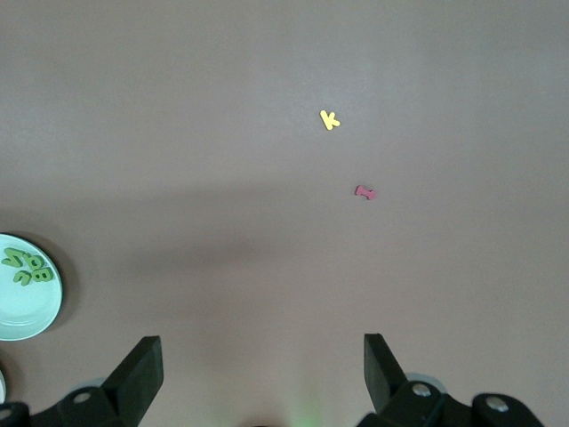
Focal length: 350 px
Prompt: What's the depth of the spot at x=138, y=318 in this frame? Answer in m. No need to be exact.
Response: 0.64 metres

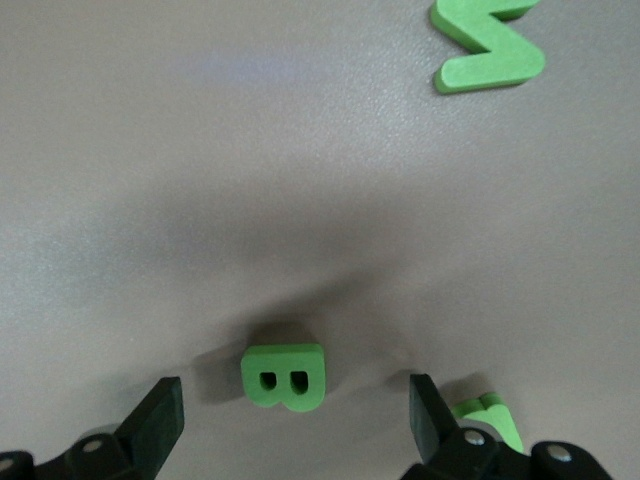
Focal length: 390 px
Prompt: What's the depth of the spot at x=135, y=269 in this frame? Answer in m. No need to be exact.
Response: 0.15 metres

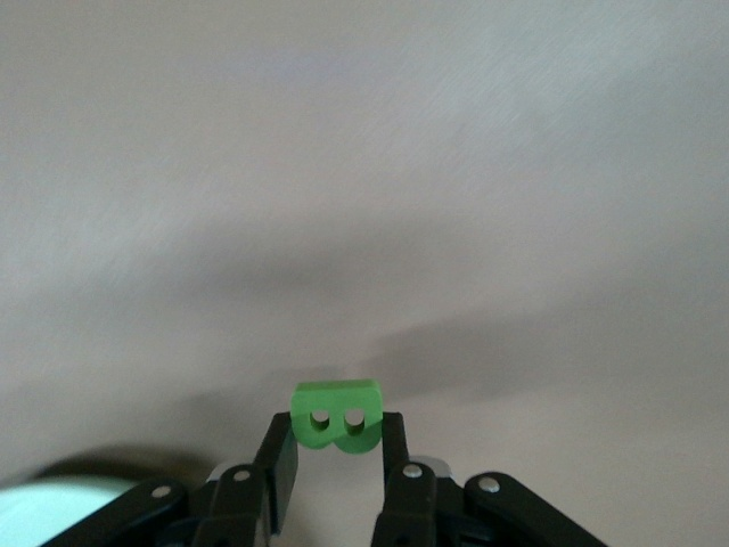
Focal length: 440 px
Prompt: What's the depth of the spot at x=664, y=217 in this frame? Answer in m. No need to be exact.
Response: 0.18 metres

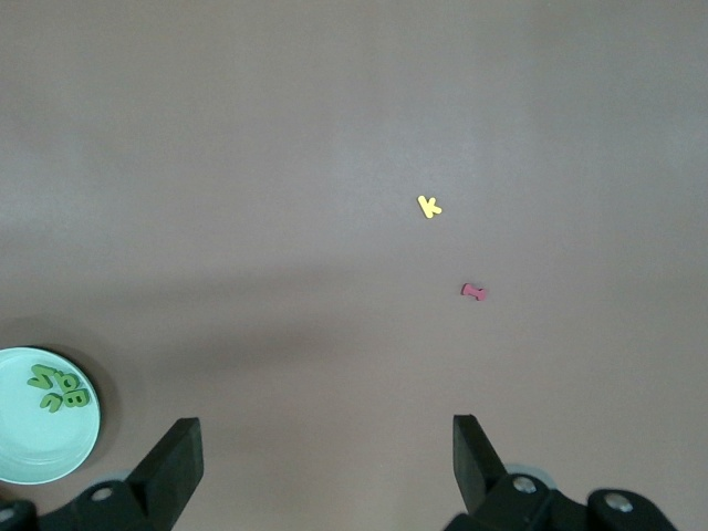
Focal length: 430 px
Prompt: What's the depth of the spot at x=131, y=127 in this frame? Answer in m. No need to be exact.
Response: 0.57 metres

